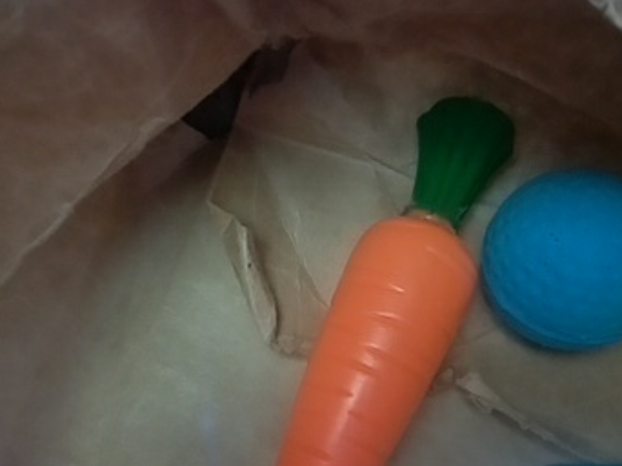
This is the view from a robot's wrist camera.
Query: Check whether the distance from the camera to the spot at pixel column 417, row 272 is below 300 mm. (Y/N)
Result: Y
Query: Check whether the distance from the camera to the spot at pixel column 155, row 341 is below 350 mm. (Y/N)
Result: Y
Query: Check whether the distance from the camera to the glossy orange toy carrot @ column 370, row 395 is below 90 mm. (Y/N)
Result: N
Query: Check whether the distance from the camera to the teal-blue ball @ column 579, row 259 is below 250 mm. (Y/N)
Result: Y
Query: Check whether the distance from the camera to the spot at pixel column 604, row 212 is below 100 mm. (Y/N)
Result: N
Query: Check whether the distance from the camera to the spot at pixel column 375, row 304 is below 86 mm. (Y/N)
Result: N
